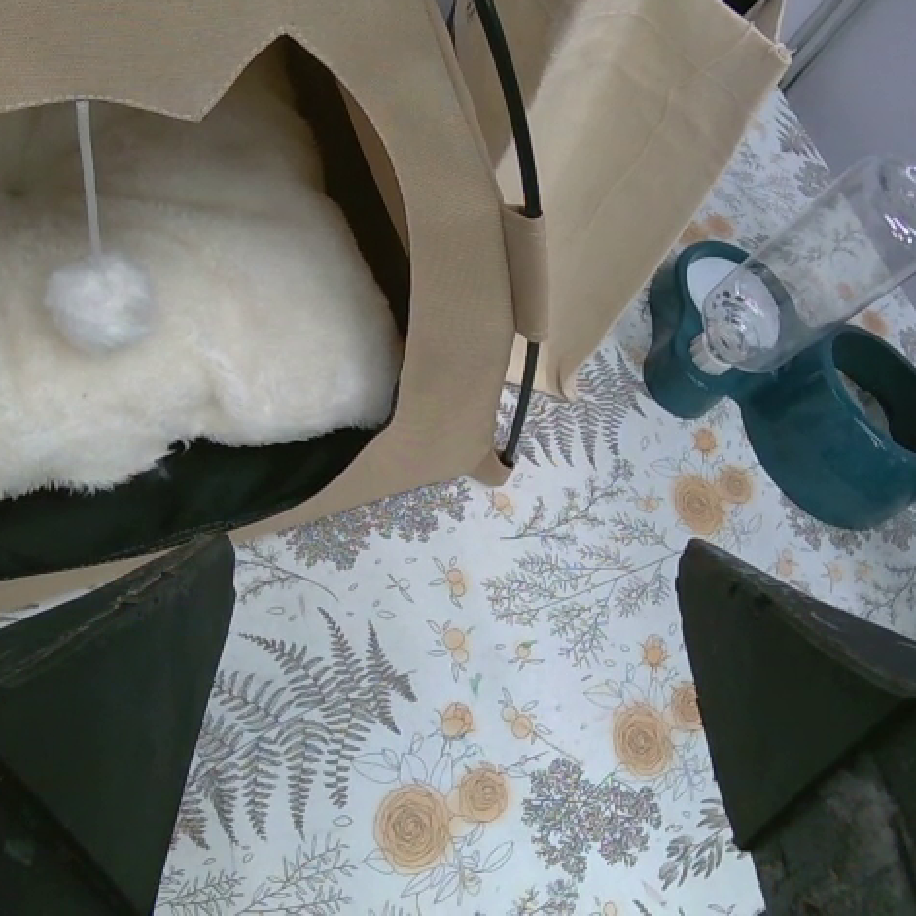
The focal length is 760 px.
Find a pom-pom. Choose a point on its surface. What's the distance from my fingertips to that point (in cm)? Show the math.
Where the fingertips would meet: pixel (450, 555), depth ≈ 14.9 cm
Pom-pom: pixel (100, 302), depth ≈ 28.9 cm
Ahead = object depth - fingertip depth = 28.9 - 14.9 = 14.0 cm
Right of the fingertips ≈ -13.6 cm
Down from the fingertips ≈ -7.8 cm
Straight-line distance = sqrt(ahead^2 + right^2 + down^2) = sqrt(14.0^2 + (-13.6)^2 + (-7.8)^2) = 21.0 cm
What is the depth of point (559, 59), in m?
0.31
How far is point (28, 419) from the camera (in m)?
0.31
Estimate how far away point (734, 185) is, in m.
0.72
